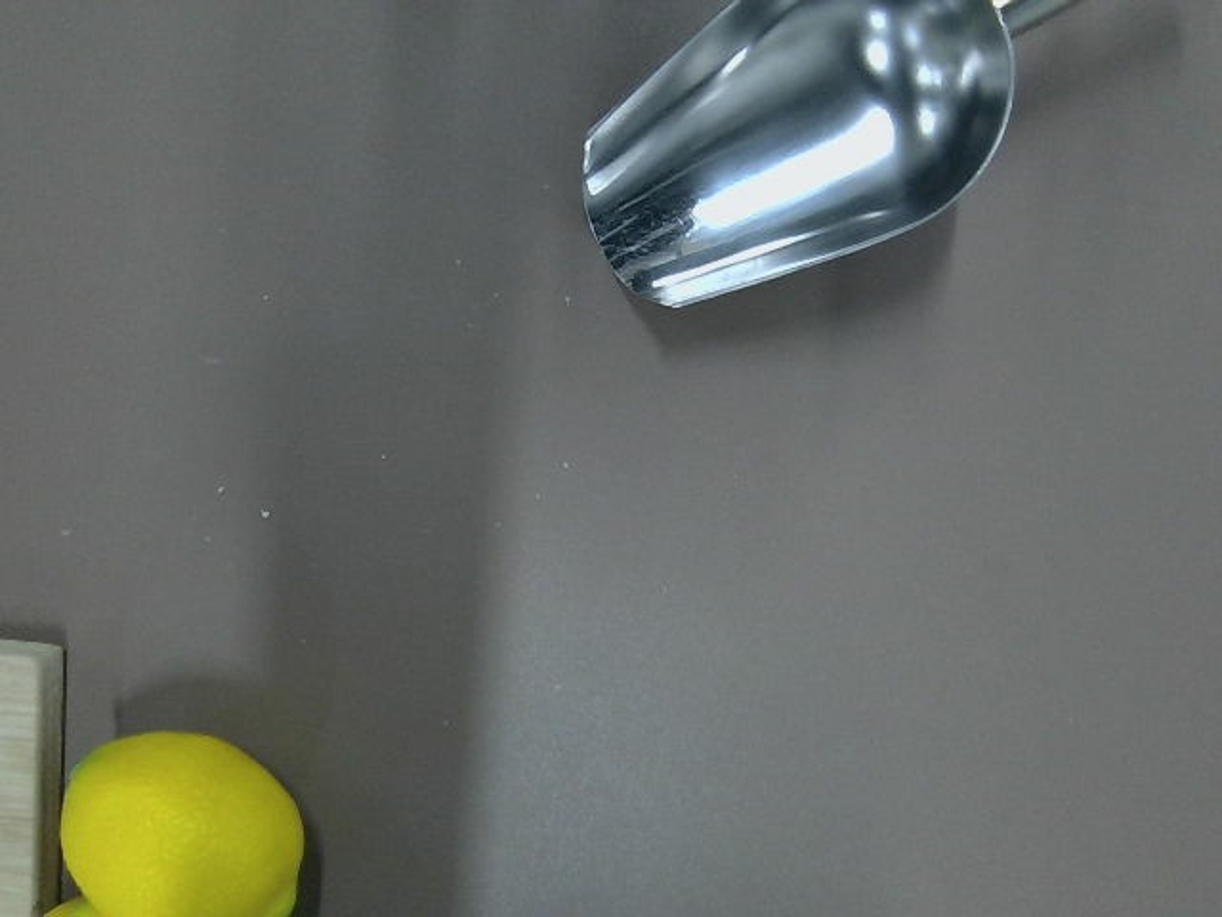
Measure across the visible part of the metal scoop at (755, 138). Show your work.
True size ~ 14.8 cm
Opposite edges: (583, 194), (1012, 57)
Apparent size = sqrt((1012 - 583)**2 + (194 - 57)**2) = 450 px
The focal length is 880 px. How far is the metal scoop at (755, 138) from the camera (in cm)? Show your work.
Distance = focal length * true size / apparent size = 880 * 14.8 / 450 = 28.9 cm
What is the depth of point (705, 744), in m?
0.35
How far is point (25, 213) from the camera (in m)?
0.34
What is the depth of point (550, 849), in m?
0.35
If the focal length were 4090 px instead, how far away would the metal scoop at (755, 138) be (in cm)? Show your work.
Distance = focal length * true size / apparent size = 4090 * 14.8 / 450 = 134.5 cm
